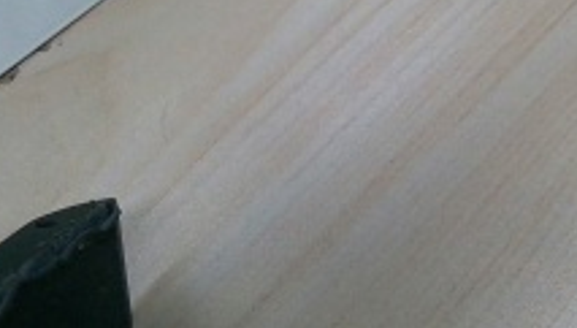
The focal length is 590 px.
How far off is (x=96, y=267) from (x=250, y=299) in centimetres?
3.1

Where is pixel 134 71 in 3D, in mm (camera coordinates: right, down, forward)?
(-31, -19, 125)

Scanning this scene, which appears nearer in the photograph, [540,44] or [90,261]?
[90,261]

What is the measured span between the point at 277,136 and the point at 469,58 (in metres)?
0.043

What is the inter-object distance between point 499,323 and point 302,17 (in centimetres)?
7.4

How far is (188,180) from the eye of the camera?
11.2 cm

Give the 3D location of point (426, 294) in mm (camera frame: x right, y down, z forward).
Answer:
(23, 22, 96)

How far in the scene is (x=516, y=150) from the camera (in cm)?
10.7

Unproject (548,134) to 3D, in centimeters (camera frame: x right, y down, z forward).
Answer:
(5.0, -0.6, 10.8)

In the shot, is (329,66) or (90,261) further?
(329,66)

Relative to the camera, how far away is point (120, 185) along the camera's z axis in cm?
11.3

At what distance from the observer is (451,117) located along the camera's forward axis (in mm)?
112

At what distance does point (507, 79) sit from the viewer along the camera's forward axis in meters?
0.115

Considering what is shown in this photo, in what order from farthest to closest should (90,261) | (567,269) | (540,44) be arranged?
(540,44) > (567,269) > (90,261)

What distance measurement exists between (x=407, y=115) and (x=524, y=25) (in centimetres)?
3.4

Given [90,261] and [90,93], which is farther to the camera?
[90,93]

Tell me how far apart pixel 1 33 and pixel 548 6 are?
11.7cm

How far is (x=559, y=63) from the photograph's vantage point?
116 millimetres

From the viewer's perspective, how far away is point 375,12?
0.127m

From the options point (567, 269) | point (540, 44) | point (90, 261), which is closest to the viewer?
point (90, 261)

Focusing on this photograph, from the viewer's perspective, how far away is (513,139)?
10.8 centimetres

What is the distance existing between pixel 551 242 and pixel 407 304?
0.028m

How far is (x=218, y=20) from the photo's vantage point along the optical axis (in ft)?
0.425
